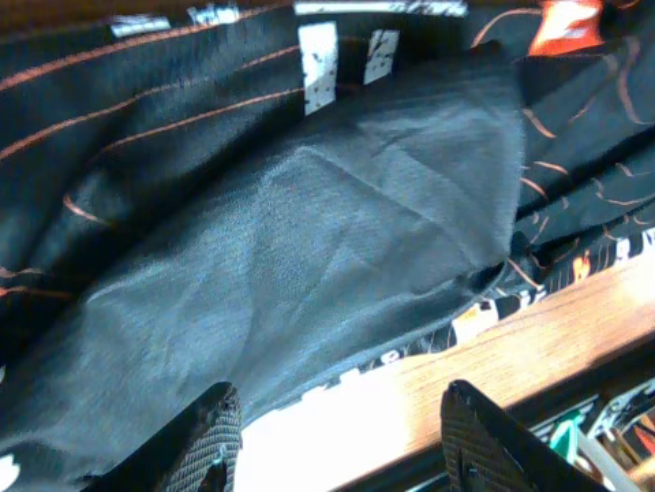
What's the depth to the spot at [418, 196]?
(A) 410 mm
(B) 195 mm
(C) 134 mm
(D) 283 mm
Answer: (C)
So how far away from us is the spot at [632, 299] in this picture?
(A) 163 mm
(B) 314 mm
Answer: (B)
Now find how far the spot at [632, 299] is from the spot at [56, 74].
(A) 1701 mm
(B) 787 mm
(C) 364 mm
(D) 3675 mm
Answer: (C)
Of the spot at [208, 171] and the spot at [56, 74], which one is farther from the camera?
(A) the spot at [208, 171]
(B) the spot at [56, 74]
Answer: (A)
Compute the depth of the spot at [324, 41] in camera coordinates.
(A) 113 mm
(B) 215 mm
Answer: (A)
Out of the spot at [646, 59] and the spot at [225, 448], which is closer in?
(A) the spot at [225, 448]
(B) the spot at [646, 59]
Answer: (A)
